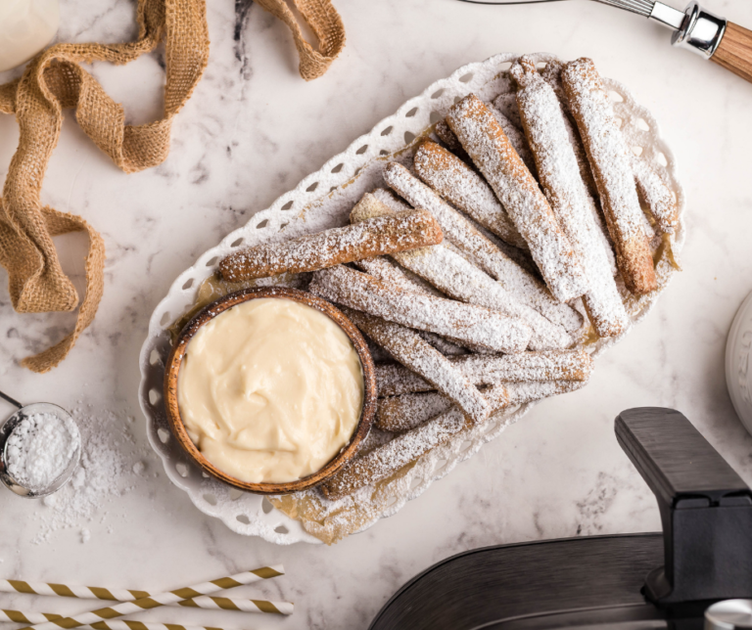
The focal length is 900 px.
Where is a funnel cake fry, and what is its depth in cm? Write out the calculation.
Position in the image: (568, 194)
Edge pixels: (521, 59), (615, 335)
Span in pixels = sqrt((615 - 521)^2 + (335 - 59)^2) = 292 px
True span: about 13.2 cm
Depth = focal length * true span / span in pixels = 900 * 13.2 / 292 = 40.7 cm
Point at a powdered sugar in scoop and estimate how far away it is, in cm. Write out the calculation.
Position in the image: (41, 449)
Edge pixels: (17, 481), (66, 418)
Span in pixels = sqrt((66 - 17)^2 + (481 - 418)^2) = 80 px
True span: about 3.7 cm
Depth = focal length * true span / span in pixels = 900 * 3.7 / 80 = 41.6 cm
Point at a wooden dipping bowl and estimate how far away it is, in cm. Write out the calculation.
Position in the image: (229, 304)
Edge pixels: (166, 363), (374, 412)
Span in pixels = sqrt((374 - 166)^2 + (412 - 363)^2) = 214 px
True span: about 9.1 cm
Depth = focal length * true span / span in pixels = 900 * 9.1 / 214 = 38.3 cm
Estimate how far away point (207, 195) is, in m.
0.434
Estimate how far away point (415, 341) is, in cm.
40.2
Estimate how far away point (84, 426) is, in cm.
43.0
